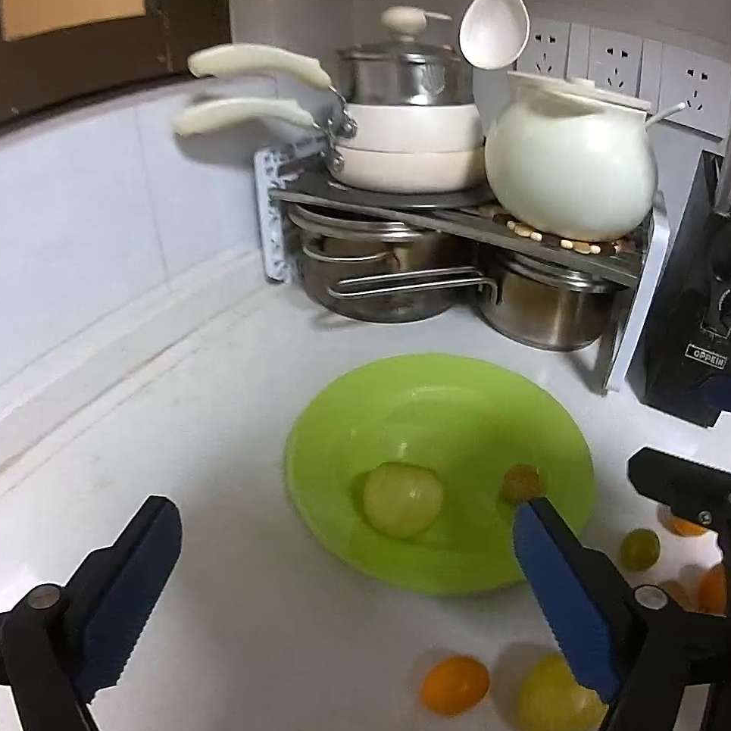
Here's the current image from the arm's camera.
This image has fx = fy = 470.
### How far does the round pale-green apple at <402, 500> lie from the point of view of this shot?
26.3 cm or so.

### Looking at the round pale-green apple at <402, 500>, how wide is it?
I'd put it at 4.7 cm.

